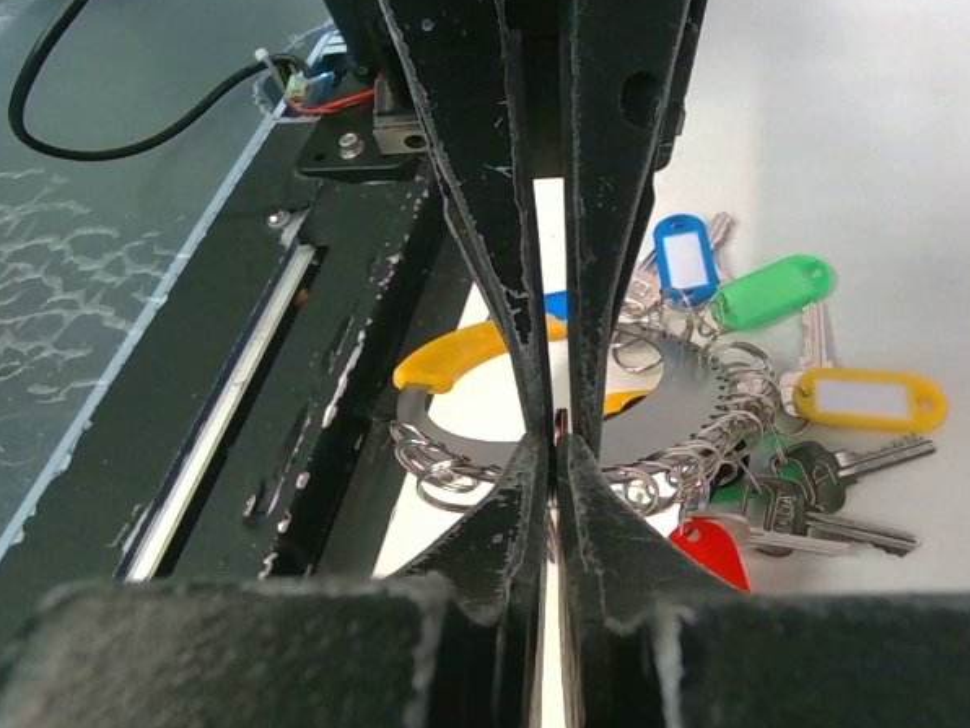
**Question:** Would the red tag at (x=700, y=538) have a bigger row number than the yellow key tag at (x=845, y=396) in an image array where row 0 is the top?
A: no B: yes
**Answer:** B: yes

**Question:** Pushed sideways the long way to the frame's border, which border does the red tag at (x=700, y=538) hit, right or left?
A: left B: right
**Answer:** A: left

